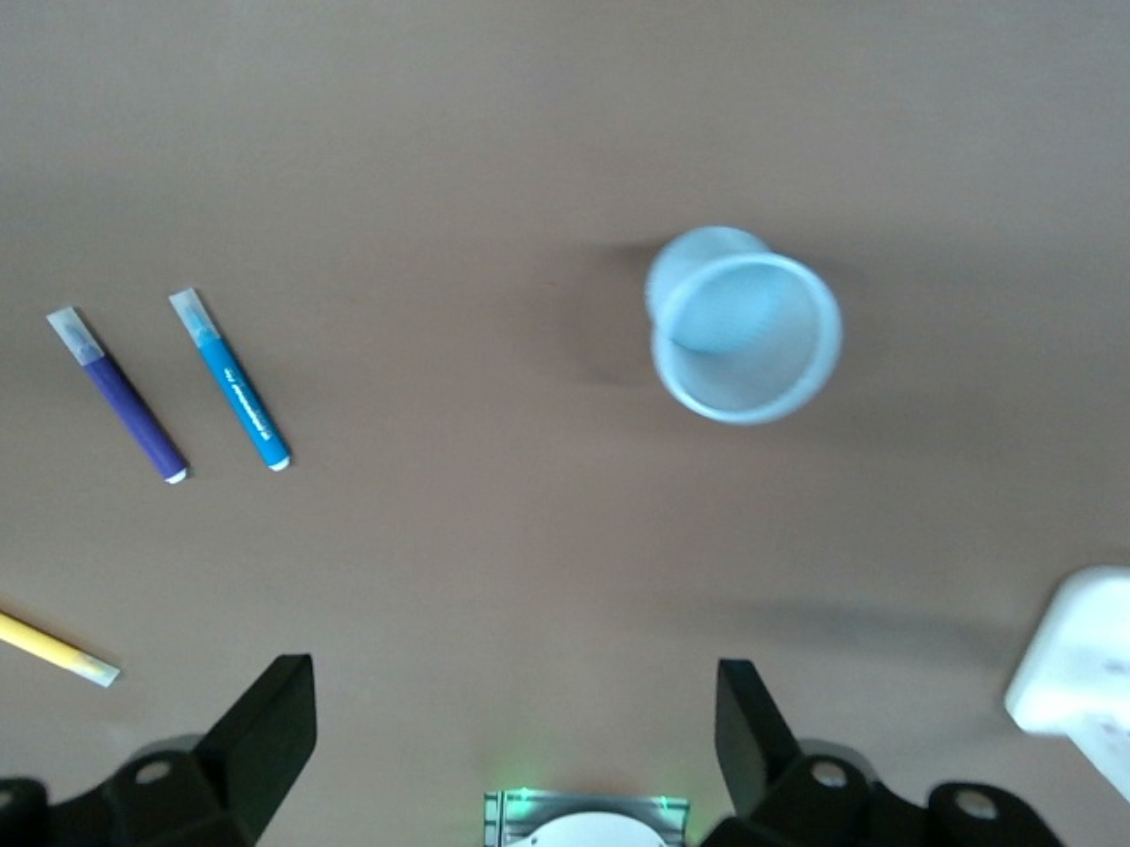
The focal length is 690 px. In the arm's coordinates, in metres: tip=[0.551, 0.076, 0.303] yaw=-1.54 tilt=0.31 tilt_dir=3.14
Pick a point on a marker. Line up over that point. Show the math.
Marker: at (103, 371)
Where the gripper would land: (551, 324)
Error right in the image ≈ -0.295 m
Error up in the image ≈ -0.024 m
Image right, in the arm's axes = (cos(yaw), sin(yaw)) = (cos(-1.54), sin(-1.54)) = (0.031, -1.000)
Image up, in the arm's axes = (-sin(yaw), cos(yaw)) = (1.000, 0.031)
Move = error right × image right + error up × image up = -0.295 × (0.031, -1.000) + (-0.024) × (1.000, 0.031) = (-0.033, 0.294) m
Target = tip + move = (0.551, 0.076) + (-0.033, 0.294) = (0.518, 0.370) m
Distance to move = √((-0.033)² + 0.294²) = 0.296 m
Lined up to begin with (within 0.02 m)? 0.296 ≥ 0.02, so no
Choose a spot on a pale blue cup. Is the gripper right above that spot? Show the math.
Pale blue cup: at (747, 334)
Where the gripper would land: (551, 324)
Error right in the image ≈ 0.126 m
Error up in the image ≈ -0.007 m
Image right, in the arm's axes = (cos(yaw), sin(yaw)) = (cos(-1.54), sin(-1.54)) = (0.031, -1.000)
Image up, in the arm's axes = (-sin(yaw), cos(yaw)) = (1.000, 0.031)
Move = error right × image right + error up × image up = 0.126 × (0.031, -1.000) + (-0.007) × (1.000, 0.031) = (-0.003, -0.126) m
Target = tip + move = (0.551, 0.076) + (-0.003, -0.126) = (0.548, -0.050) m
Distance to move = √((-0.003)² + (-0.126)²) = 0.126 m
Lined up (within 0.02 m)? 0.126 ≥ 0.02, so no
